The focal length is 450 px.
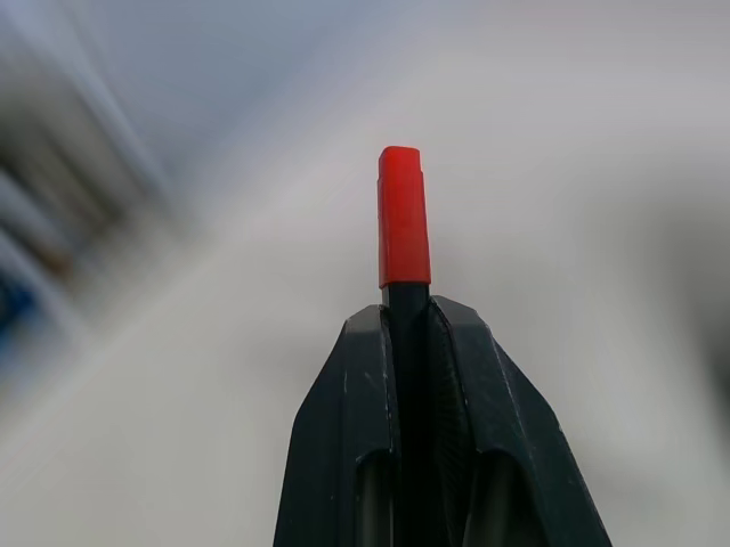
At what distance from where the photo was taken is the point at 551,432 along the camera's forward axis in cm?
6.1

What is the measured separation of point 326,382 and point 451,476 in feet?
0.075

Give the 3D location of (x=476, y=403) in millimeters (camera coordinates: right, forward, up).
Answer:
(15, 62, -18)

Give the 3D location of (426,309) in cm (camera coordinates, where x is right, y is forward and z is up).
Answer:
(1.2, 9.1, -0.7)

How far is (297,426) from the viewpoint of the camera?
0.064m

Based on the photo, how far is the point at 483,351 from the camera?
0.071 m

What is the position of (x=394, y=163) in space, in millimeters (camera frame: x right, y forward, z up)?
(7, 111, 27)

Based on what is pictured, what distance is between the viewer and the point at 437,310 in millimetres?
87

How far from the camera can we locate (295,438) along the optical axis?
62 mm

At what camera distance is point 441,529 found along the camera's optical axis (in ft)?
0.232

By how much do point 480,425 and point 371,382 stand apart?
1.6cm

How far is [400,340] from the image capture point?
8.8 cm

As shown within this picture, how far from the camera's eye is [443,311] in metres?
0.084

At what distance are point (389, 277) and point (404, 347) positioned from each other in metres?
0.017

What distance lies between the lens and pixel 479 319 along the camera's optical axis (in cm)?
7.9
